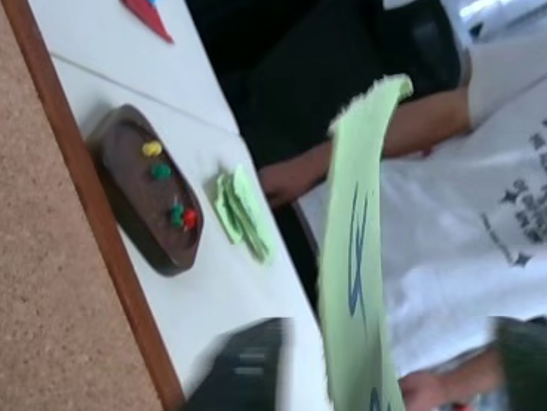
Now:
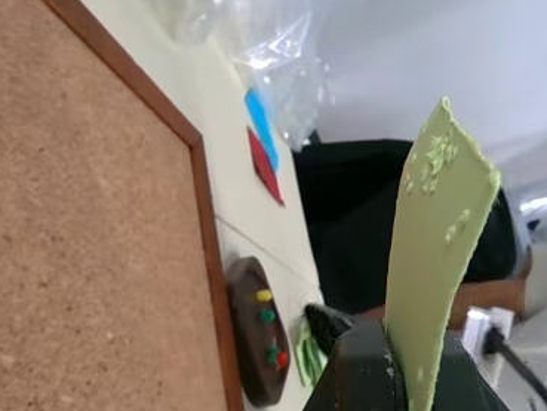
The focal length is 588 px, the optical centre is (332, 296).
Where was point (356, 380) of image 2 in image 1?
on the gripper
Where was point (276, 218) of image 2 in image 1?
[163, 58]
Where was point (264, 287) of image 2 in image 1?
[151, 138]
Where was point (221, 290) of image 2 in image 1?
[79, 148]
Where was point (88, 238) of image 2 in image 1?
out of view
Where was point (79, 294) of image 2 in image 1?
out of view
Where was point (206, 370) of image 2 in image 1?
[71, 245]
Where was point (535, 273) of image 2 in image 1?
[477, 78]
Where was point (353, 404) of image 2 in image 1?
on the gripper
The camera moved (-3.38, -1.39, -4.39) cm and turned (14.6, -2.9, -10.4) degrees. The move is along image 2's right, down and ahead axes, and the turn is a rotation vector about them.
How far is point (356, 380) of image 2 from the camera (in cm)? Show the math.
Same point in image 1: it moves with the camera, so can't triangulate
Depth ≈ 7.4 cm
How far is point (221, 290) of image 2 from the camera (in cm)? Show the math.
Same point in image 1: (79, 148)
Lens distortion: small
With the camera's turn undone = (79, 148) rotated by (-14.6, 2.9, 10.4) degrees = (138, 264)
Parallax in x = 138 - 221 = -83 px
Pixels from centre = 138 - 332 = -194 px
Depth = (focal length * move right - pixels from centre * move ahead) / parallax = (588 * (-3.38) - (-194) * (-4.39)) / (-83) = (-1987.44 - 851.66) / (-83) = -2839.1 / (-83) = 34.2 cm
